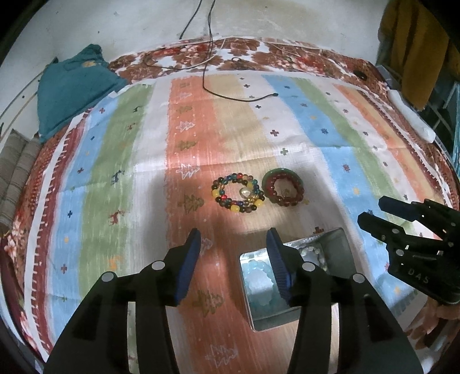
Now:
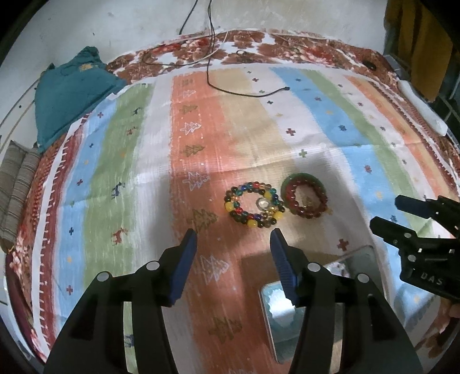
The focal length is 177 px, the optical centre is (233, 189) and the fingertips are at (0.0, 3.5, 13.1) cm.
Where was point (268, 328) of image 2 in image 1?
[247, 303]
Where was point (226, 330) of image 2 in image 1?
[208, 304]
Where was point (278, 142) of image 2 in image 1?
[263, 141]
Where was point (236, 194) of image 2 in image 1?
[221, 183]
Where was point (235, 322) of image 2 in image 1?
[217, 297]
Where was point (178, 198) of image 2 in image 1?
[171, 185]
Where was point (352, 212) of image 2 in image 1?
[328, 203]
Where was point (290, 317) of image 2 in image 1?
[268, 295]
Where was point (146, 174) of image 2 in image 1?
[144, 164]
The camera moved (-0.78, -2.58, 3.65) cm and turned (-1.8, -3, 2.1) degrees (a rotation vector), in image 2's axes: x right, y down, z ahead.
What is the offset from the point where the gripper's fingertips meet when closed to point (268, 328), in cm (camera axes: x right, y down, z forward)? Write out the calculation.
In image 1: (247, 303)
Lens distortion: too large to triangulate
Depth by eye ≈ 12.5 cm
Right of the camera ≈ 3.3 cm
Down from the camera ≈ 12.8 cm
From the fingertips = (right, down, depth) - fingertips = (3.3, 12.8, 12.5) - (0.0, 3.5, 13.1) = (3.3, 9.3, -0.6) cm
Between the fingers? no
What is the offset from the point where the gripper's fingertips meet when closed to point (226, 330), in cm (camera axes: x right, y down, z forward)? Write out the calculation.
In image 1: (208, 304)
Lens distortion: too large to triangulate
Depth by eye ≈ 16.2 cm
Right of the camera ≈ -0.8 cm
Down from the camera ≈ 16.8 cm
From the fingertips = (right, down, depth) - fingertips = (-0.8, 16.8, 16.2) - (0.0, 3.5, 13.1) = (-0.8, 13.3, 3.1) cm
Between the fingers? no
